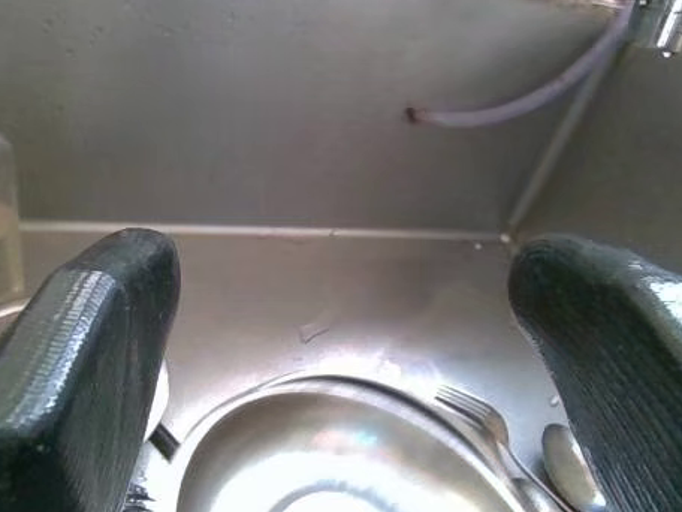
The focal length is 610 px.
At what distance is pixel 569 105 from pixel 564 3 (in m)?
0.083

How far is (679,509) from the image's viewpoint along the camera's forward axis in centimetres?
6.8

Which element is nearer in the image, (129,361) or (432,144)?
(129,361)

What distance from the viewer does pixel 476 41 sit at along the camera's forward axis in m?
0.397

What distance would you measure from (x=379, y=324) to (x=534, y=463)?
13.0 centimetres

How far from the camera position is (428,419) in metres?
0.340

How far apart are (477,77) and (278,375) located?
0.801 ft

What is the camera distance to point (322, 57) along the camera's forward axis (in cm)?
37.4

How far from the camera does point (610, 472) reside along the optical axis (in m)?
0.080

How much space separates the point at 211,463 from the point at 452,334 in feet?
0.693

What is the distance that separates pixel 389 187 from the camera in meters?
0.463

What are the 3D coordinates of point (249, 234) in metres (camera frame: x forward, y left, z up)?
(0.454, 0.070, 0.017)

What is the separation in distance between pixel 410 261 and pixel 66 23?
298 mm

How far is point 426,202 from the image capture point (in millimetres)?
483

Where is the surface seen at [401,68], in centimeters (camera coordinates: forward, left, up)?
(39.5, -4.1, 12.6)

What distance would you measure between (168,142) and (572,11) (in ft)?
0.938

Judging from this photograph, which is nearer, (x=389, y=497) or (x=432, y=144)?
(x=389, y=497)

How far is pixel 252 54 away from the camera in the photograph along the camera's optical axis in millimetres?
359

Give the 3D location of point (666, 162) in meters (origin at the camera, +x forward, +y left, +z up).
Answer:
(0.388, -0.208, 0.060)

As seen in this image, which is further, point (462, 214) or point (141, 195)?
point (462, 214)

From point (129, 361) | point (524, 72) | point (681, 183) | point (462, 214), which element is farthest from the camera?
point (462, 214)

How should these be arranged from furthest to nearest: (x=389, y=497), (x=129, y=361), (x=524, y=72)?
(x=524, y=72) > (x=389, y=497) > (x=129, y=361)

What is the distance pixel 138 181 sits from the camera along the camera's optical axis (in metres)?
0.398
